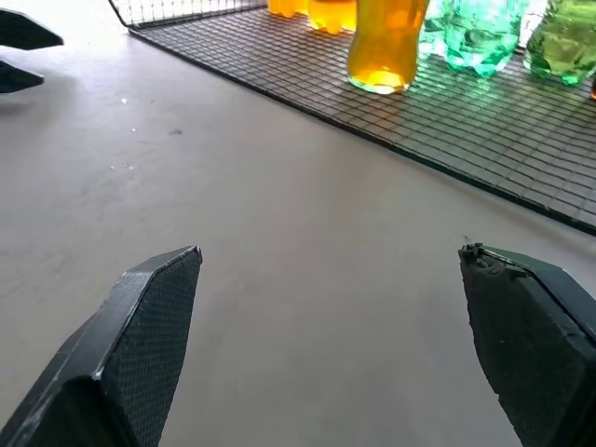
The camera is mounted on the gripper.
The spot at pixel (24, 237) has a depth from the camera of 15.8 cm.
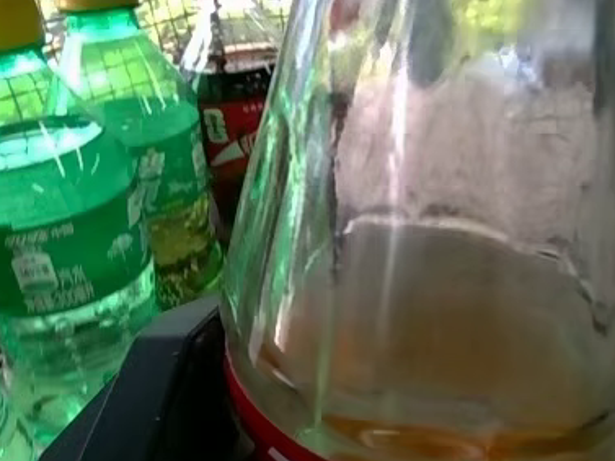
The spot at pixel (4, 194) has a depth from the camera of 18.8 cm.
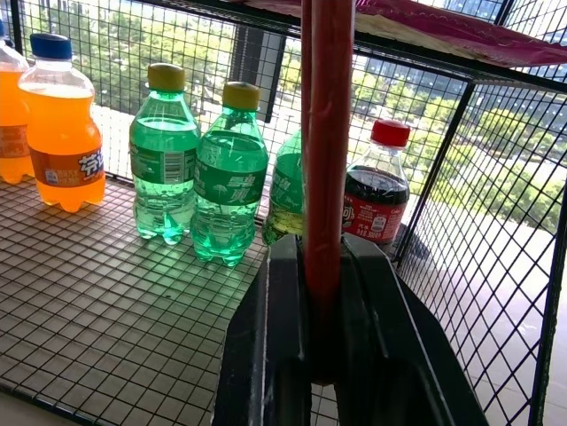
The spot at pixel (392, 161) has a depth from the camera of 28.1 cm.
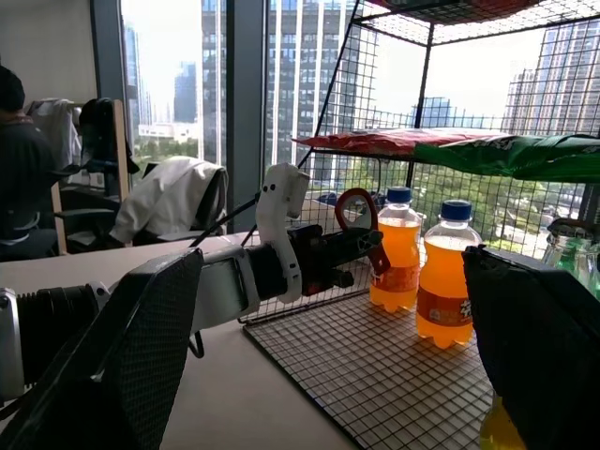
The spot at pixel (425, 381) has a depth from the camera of 34.1 cm.
